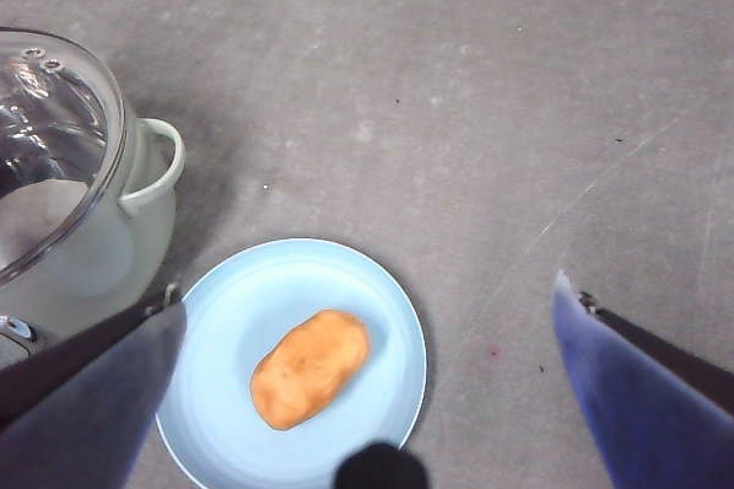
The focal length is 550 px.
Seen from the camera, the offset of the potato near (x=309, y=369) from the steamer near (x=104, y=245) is 140mm right, 84mm down and 5mm back.
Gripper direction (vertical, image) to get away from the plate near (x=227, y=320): up.
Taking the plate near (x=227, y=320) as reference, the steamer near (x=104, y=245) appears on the left side in the photo.
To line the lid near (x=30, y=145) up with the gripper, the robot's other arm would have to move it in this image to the right.
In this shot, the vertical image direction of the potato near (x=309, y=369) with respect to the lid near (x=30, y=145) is down.
